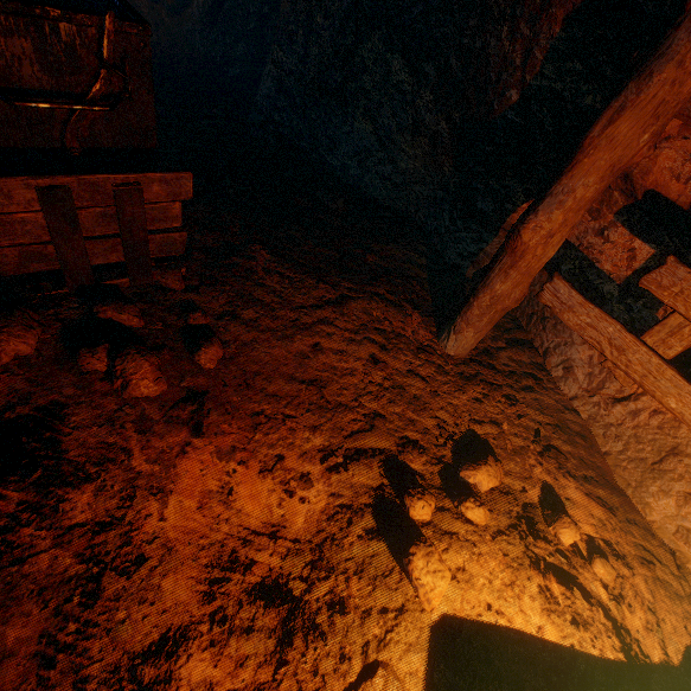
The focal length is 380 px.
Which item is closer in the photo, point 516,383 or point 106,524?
point 106,524

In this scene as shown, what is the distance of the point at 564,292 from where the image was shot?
2858 mm

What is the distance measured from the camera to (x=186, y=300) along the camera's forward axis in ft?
9.68

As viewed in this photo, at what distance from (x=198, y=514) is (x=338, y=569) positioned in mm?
840

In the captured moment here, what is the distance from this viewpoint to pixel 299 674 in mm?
1745

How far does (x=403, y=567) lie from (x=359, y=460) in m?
0.72

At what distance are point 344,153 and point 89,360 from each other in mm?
3873

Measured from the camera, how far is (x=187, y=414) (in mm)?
2418

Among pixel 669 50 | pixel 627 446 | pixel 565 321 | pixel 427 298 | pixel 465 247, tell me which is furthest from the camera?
pixel 465 247

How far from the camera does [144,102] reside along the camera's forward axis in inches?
94.3

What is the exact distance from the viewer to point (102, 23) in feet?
6.69

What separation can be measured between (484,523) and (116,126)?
340cm

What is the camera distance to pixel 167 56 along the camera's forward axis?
4984 millimetres

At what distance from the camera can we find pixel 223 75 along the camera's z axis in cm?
539

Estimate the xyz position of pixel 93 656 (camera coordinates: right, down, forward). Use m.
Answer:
(-1.08, 1.34, 1.65)

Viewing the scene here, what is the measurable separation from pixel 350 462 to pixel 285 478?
0.45 metres

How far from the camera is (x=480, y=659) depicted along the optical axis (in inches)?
74.9

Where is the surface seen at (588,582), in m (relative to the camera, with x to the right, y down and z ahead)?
(1.56, 1.53, 2.37)

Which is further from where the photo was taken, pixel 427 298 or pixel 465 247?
pixel 465 247

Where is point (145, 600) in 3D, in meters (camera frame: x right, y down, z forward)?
(-0.95, 1.22, 1.82)

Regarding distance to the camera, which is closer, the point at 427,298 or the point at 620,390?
the point at 620,390

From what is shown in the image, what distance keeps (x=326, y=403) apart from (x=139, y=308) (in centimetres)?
151

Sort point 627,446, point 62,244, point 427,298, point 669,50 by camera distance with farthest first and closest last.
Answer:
point 427,298 → point 627,446 → point 62,244 → point 669,50
